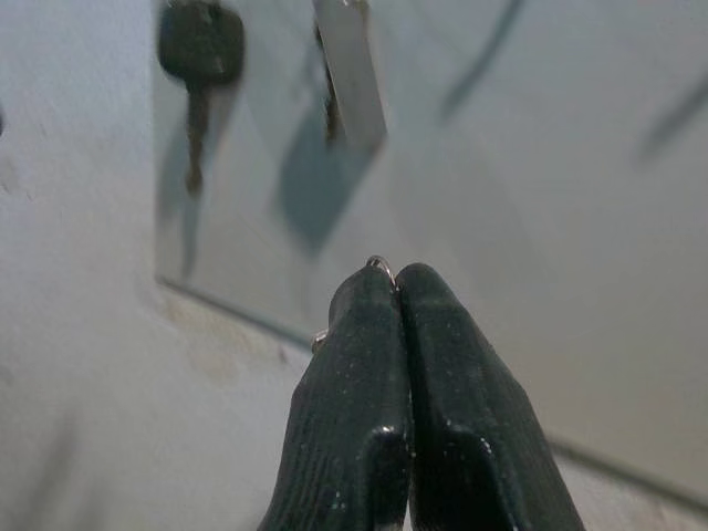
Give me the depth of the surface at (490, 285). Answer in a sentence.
Seen from the camera, the surface at (490, 285) lies at a depth of 15.3 centimetres.
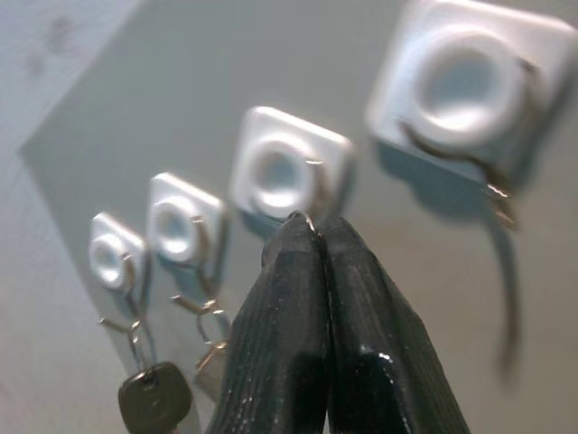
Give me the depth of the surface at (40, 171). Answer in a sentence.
Seen from the camera, the surface at (40, 171) lies at a depth of 22.4 centimetres.
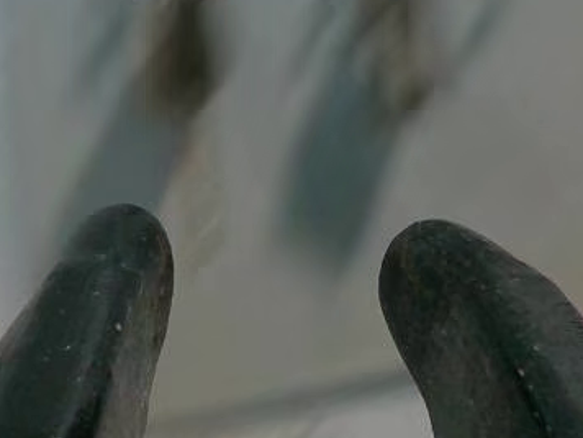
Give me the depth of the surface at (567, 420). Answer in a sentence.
Seen from the camera, the surface at (567, 420) lies at a depth of 6.4 centimetres.
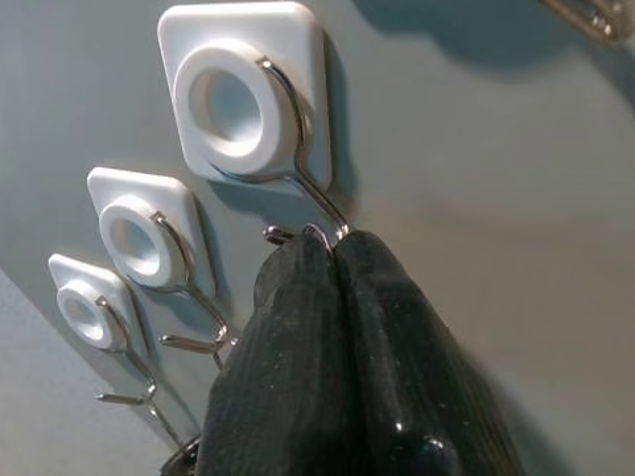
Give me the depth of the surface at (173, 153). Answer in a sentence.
Seen from the camera, the surface at (173, 153) lies at a depth of 13.0 centimetres.
